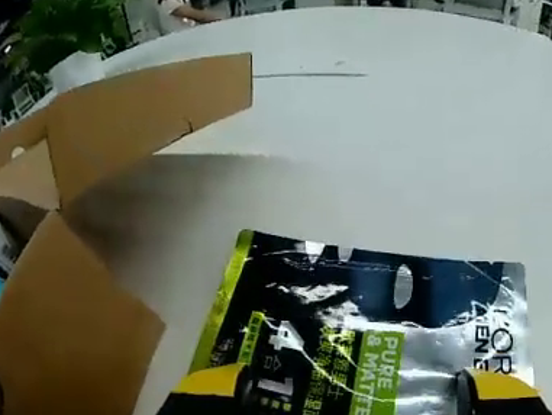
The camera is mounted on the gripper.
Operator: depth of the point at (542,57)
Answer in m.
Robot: 0.362 m
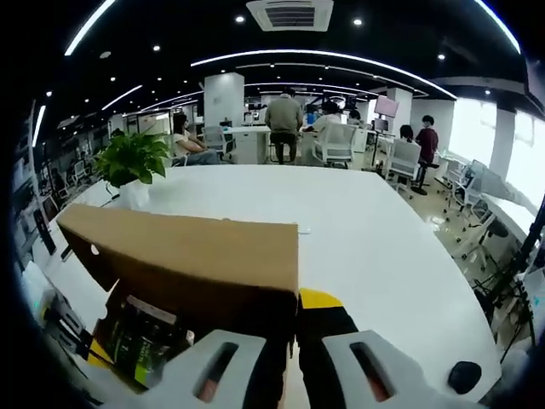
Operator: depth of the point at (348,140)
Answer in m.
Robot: 2.280 m
